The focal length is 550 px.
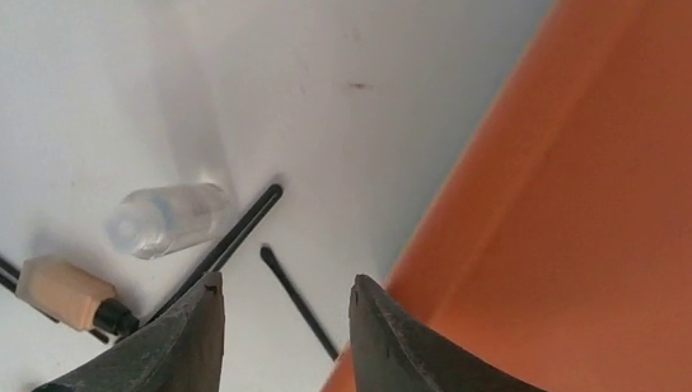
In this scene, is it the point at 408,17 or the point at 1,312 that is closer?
the point at 408,17

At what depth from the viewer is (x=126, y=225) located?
280 mm

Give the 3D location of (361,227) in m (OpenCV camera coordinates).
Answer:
(0.010, 0.021, 0.368)

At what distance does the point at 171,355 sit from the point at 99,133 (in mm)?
363

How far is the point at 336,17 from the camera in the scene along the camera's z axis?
14.28 inches

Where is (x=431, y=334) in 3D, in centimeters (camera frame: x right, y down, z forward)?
(1.6, 2.6, 10.2)

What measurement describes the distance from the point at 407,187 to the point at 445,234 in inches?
7.72

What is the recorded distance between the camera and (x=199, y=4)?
0.38m

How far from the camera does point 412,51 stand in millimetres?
355

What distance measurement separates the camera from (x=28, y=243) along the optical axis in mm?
423

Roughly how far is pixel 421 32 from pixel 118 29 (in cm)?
21.9

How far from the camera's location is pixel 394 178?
362mm

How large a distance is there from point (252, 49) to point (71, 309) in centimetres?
23.1

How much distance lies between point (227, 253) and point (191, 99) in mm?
113

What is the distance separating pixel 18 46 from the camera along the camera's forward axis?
0.41 m

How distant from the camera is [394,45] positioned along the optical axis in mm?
356

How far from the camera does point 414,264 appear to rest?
6.57 inches

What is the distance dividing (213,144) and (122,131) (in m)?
0.07

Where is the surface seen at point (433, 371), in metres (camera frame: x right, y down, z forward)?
(0.013, 0.027, 0.084)

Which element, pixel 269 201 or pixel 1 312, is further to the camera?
pixel 1 312

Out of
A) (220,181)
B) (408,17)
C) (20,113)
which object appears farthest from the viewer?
(20,113)

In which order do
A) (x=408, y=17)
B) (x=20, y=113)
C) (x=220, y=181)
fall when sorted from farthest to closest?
(x=20, y=113), (x=220, y=181), (x=408, y=17)

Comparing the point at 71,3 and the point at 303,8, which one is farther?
the point at 71,3
